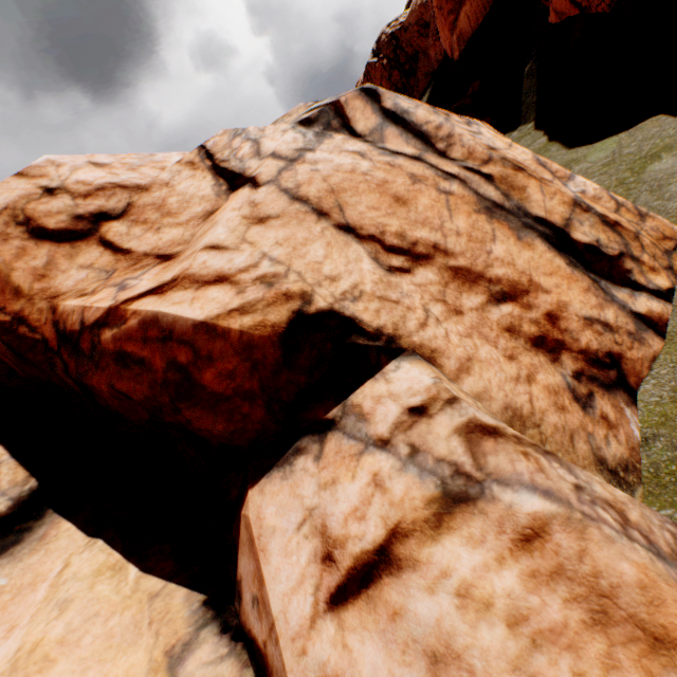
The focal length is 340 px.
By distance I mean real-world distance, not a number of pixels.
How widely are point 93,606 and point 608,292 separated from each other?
8.54 metres

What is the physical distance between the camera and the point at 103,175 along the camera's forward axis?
5.89 m

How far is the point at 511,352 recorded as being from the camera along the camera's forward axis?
487 cm

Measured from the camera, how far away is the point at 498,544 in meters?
2.45

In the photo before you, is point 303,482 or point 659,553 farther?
point 303,482

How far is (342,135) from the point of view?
648 cm

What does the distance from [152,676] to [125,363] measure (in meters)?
3.01

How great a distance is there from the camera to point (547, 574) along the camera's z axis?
2.24m

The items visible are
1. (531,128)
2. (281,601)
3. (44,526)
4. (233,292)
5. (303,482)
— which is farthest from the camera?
(531,128)

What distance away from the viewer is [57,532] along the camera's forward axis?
4.20 m

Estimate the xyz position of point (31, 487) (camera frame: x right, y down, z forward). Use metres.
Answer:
(-4.12, 1.99, 4.54)

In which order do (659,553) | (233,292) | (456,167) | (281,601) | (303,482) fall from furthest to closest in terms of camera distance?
(456,167) > (233,292) > (303,482) > (281,601) > (659,553)

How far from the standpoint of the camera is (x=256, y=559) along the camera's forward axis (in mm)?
3186

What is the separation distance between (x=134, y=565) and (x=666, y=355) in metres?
8.42

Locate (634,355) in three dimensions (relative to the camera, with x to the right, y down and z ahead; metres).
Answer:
(4.93, 0.29, 5.65)

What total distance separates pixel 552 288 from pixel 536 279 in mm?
318

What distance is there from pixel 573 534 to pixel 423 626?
47.5 inches

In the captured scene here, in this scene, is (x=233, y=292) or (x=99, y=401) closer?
(x=233, y=292)

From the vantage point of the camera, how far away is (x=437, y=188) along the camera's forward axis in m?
6.00

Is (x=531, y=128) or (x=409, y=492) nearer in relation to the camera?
(x=409, y=492)

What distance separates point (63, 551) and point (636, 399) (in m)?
8.27

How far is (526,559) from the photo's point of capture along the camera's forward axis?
2.33 metres

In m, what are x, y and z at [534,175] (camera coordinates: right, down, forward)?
(4.09, -3.41, 7.06)
